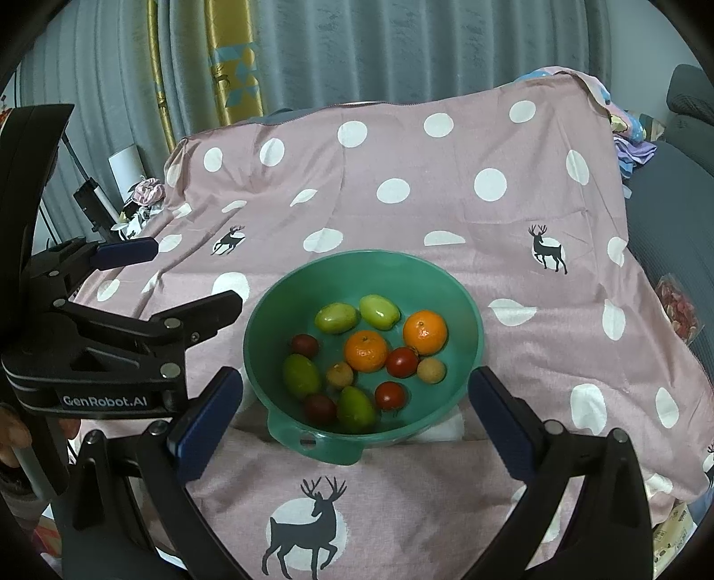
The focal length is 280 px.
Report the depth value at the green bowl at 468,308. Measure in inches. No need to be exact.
9 inches

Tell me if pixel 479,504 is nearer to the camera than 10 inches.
Yep

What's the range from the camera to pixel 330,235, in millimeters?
468 millimeters

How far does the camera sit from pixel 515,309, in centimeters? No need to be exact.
30 centimeters

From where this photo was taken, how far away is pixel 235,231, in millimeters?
521 millimeters

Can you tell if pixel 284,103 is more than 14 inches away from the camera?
Yep

